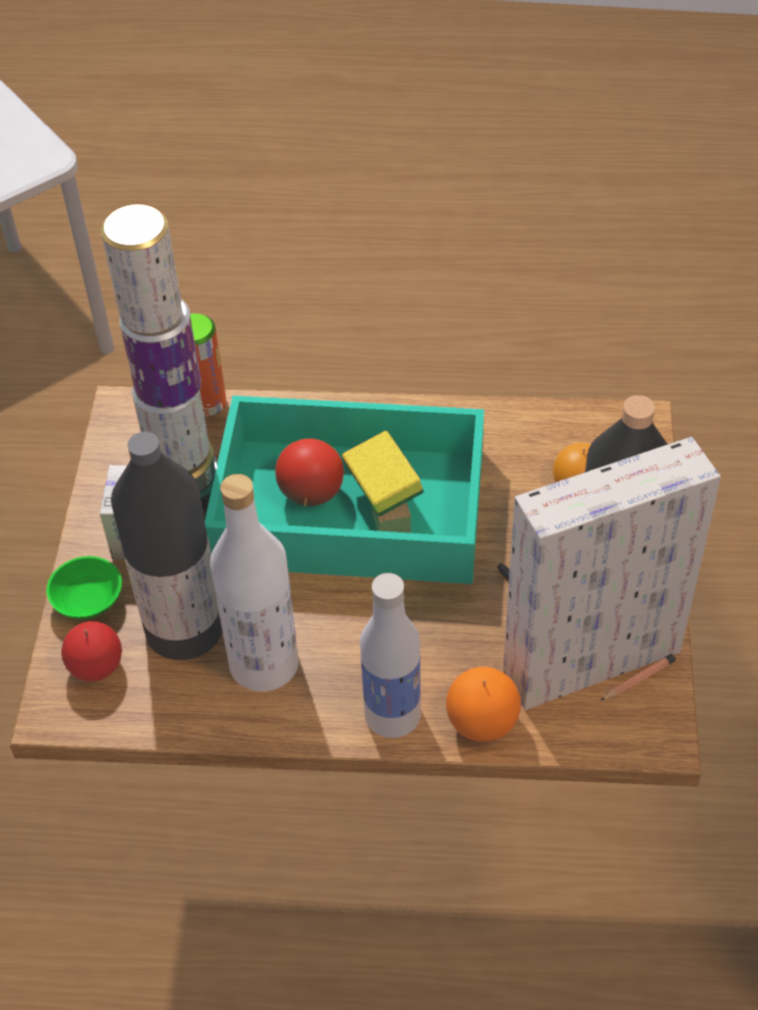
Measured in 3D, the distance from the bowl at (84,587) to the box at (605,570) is 0.61m.
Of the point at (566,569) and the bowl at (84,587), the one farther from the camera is the bowl at (84,587).
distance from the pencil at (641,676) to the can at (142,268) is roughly 0.67m
